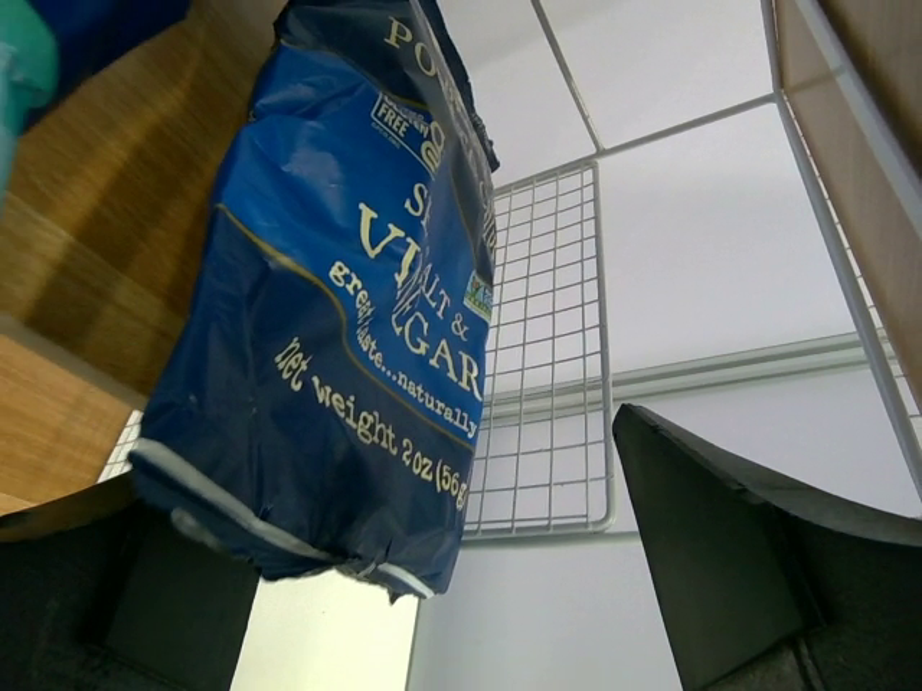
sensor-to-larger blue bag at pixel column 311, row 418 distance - 0.104 meters.
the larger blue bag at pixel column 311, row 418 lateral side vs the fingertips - Left.
